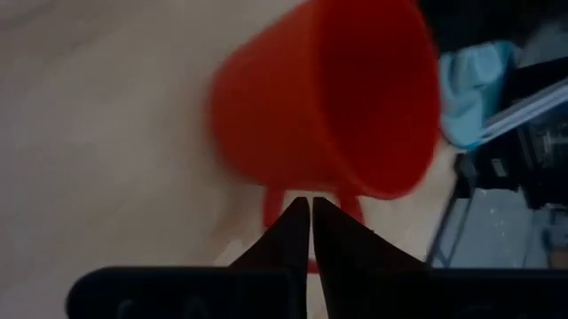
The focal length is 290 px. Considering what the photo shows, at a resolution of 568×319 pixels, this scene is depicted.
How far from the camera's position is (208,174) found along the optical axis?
0.522ft

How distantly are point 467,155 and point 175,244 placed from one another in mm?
366

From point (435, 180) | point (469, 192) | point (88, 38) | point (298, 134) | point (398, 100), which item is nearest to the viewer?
point (298, 134)

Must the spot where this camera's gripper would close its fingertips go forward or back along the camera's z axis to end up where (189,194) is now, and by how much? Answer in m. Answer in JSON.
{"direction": "forward", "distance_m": 0.043}

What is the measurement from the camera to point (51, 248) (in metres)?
0.12

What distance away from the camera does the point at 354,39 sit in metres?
0.14

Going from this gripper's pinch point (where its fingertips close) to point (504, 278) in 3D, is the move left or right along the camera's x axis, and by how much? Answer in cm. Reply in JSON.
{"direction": "right", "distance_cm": 1.7}

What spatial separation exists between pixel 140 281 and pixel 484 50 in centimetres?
37.4

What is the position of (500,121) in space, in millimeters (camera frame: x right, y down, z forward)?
(293, -55, 387)

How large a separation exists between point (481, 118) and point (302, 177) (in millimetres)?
321

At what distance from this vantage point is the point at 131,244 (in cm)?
13.5

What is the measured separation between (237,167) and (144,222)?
0.179 feet

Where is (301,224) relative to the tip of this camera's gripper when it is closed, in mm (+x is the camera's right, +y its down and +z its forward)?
(-6, -2, -30)

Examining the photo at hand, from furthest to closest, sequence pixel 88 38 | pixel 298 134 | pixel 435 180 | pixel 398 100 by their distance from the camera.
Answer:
pixel 435 180 → pixel 398 100 → pixel 88 38 → pixel 298 134

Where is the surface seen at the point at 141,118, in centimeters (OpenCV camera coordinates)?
(-7.0, -2.1, 13.9)

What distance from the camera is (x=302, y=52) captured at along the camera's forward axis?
0.10 meters

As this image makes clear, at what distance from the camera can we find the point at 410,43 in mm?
139

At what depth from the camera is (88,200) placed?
0.410 feet

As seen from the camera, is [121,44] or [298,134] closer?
[298,134]

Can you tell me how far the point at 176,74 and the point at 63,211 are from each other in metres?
0.08

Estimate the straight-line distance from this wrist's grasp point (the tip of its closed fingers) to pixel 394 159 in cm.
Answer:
5.7

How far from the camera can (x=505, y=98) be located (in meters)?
0.41

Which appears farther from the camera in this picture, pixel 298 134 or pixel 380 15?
pixel 380 15

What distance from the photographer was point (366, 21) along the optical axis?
0.445 feet

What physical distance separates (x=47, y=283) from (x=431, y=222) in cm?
32.9

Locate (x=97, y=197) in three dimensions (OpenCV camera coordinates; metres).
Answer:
(-0.084, 0.016, 0.127)
